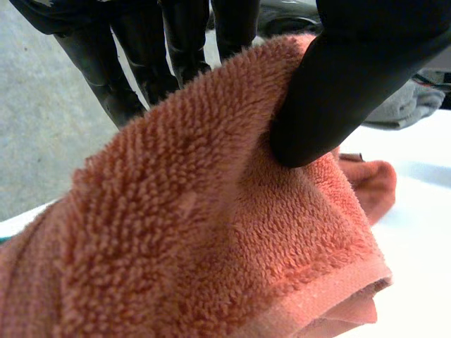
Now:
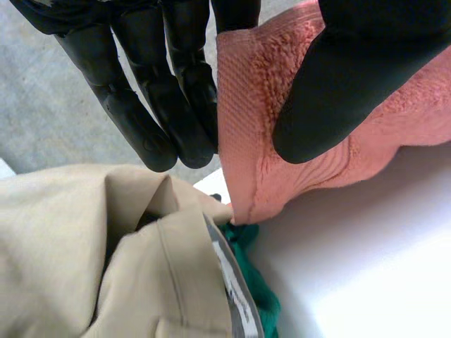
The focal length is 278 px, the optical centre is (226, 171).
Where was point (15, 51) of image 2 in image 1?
out of view
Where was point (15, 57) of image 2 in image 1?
out of view
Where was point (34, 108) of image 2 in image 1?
out of view
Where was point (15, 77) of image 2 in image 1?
out of view
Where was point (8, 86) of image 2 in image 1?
out of view
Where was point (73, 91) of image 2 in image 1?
out of view
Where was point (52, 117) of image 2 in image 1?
out of view
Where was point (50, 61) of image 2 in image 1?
out of view
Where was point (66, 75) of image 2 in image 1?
out of view
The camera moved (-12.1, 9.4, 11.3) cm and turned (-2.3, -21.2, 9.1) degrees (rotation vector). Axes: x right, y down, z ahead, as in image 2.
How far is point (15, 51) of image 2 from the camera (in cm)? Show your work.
Same point in image 1: out of view, so can't triangulate
Depth ≈ 48.3 cm
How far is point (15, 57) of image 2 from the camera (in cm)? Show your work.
Same point in image 1: out of view, so can't triangulate
Depth ≈ 48.6 cm
